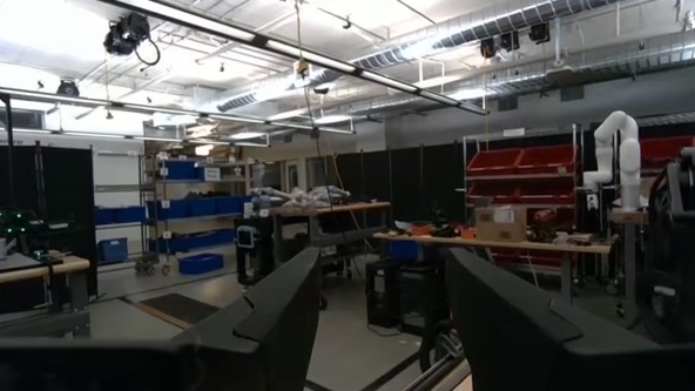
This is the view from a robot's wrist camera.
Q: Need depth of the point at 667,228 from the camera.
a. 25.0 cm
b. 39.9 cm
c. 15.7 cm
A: a
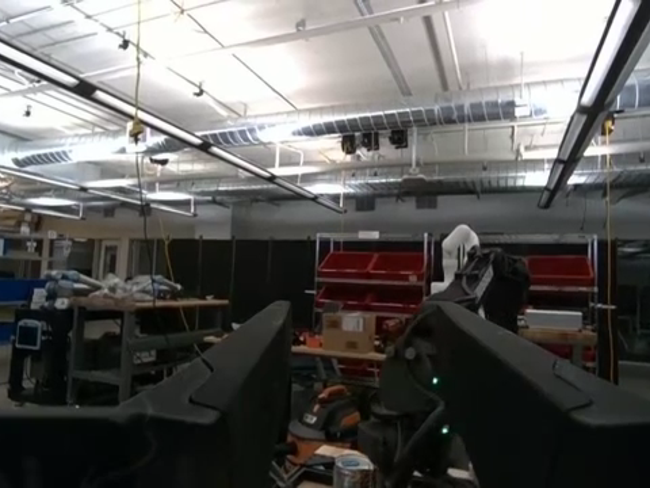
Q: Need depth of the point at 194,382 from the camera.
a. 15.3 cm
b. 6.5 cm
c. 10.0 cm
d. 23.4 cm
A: b
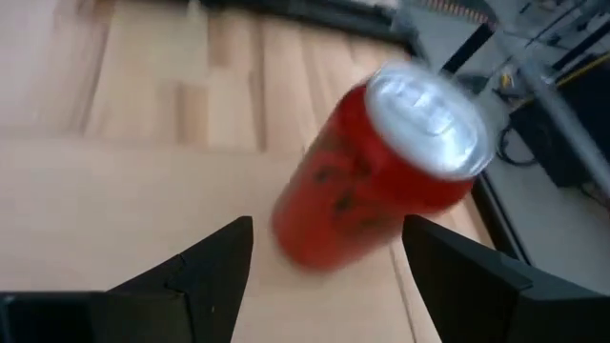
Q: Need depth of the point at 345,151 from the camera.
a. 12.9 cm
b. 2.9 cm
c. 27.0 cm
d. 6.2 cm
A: a
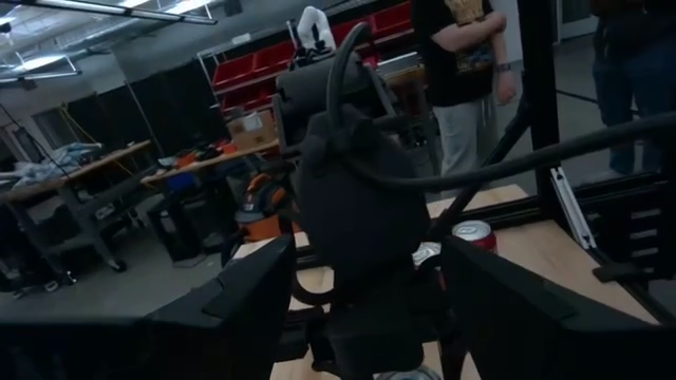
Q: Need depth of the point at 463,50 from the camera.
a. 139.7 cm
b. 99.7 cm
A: a
